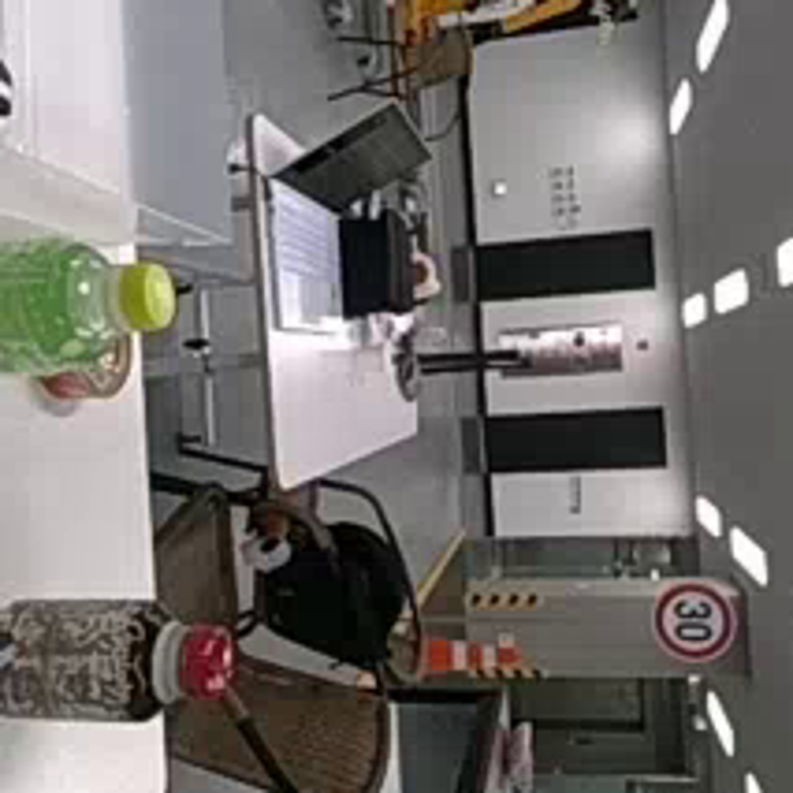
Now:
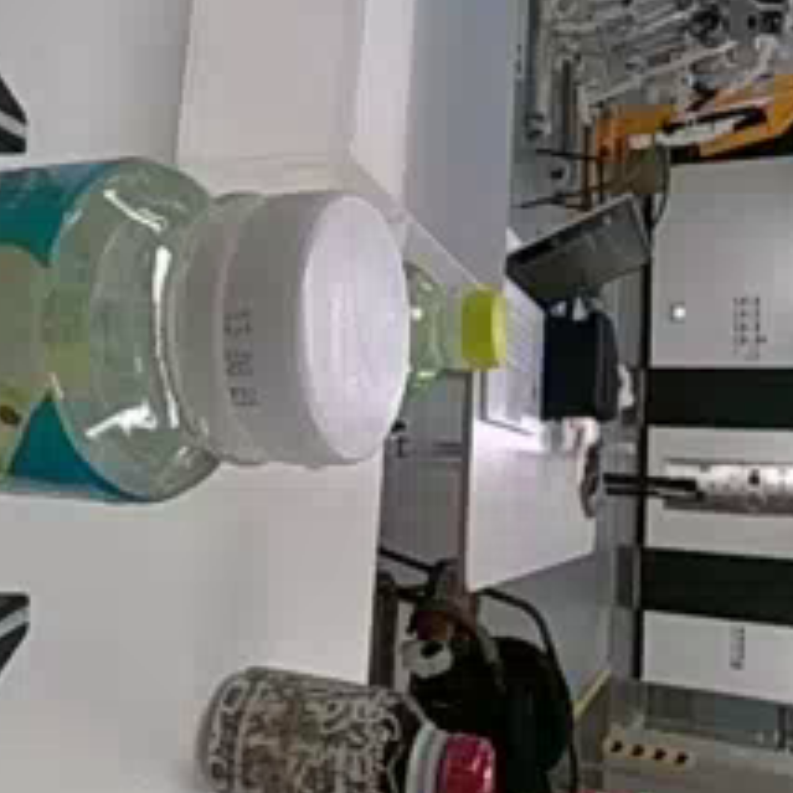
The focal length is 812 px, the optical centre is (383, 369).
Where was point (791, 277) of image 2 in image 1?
[597, 146]
